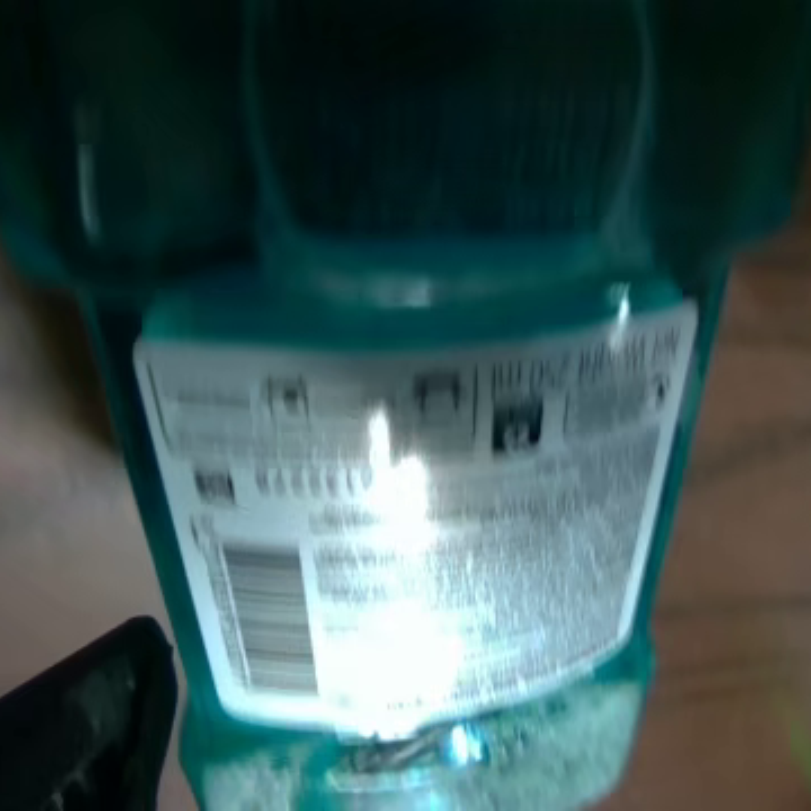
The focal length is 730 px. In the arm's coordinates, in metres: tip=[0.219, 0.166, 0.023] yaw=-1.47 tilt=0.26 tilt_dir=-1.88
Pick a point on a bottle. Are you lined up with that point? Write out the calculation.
Bottle: at (449, 483)
Going straight down, the gripper lands at: (494, 670)
Gap right in the picture ~ -0.006 m
Gap up in the picture ~ 0.034 m
Picture right, in the arm's axes = (cos(yaw), sin(yaw)) = (cos(-1.47), sin(-1.47)) = (0.101, -0.995)
Picture up, in the arm's axes = (-sin(yaw), cos(yaw)) = (0.995, 0.101)
Move = gap right * picture right + gap up * picture up = -0.006 * (0.101, -0.995) + 0.034 * (0.995, 0.101) = (0.033, 0.009) m
Target = tip + move = (0.219, 0.166) + (0.033, 0.009) = (0.252, 0.175) m
Length of the move = sqrt(0.033**2 + 0.009**2) = 0.034 m
Lined up (within 0.02 m)? 0.034 >= 0.02, so no
